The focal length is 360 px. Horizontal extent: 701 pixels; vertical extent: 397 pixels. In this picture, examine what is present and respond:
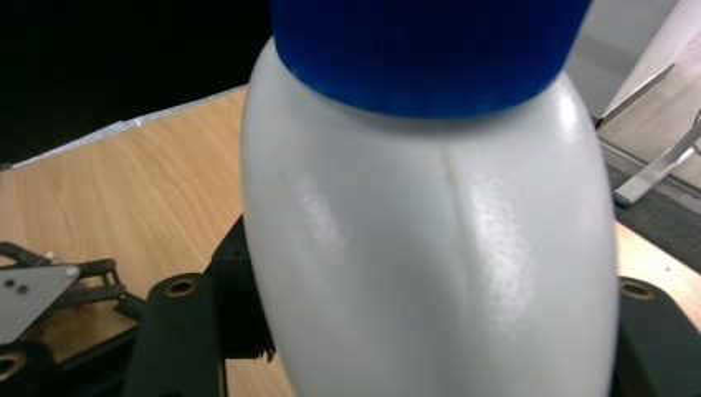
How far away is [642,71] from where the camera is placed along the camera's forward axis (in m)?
1.446

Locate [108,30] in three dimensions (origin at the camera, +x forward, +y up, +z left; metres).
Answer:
(1.038, 0.488, 0.703)

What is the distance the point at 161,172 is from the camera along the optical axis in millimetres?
441

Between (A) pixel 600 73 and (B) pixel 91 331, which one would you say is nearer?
(B) pixel 91 331

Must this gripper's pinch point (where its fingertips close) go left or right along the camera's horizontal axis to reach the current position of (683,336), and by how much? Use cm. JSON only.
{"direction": "right", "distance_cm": 4.7}

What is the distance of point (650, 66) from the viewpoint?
1.499 m

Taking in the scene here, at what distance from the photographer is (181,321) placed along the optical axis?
63 mm

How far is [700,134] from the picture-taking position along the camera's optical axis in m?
1.269

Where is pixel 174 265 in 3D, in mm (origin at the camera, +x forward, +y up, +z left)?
(358, -67, 175)

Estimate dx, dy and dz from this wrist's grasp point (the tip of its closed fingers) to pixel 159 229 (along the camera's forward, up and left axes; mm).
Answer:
(274, -27, 214)

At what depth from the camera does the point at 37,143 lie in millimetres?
1099

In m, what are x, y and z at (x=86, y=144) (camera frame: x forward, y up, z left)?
(0.469, 0.070, 0.346)

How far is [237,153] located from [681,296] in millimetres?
511

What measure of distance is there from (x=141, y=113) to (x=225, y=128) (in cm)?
95.0

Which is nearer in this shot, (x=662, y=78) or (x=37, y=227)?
(x=37, y=227)

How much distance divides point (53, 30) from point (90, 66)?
4.73 inches

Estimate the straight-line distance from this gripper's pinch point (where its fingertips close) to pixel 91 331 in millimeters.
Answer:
325

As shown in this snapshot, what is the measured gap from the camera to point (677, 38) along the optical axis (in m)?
1.496

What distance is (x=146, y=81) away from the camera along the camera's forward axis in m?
1.191

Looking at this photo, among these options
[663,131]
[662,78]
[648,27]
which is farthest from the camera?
[662,78]

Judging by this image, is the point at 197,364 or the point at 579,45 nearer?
the point at 197,364

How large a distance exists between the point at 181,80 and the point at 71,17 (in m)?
0.341

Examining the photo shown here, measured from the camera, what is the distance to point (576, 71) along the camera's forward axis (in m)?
1.452

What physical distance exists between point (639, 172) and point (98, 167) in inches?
66.49

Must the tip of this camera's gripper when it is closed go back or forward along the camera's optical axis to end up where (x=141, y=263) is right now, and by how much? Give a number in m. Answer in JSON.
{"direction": "forward", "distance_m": 0.245}

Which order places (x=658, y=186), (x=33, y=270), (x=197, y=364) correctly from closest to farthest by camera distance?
(x=197, y=364) < (x=33, y=270) < (x=658, y=186)

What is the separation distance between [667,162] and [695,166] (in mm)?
155
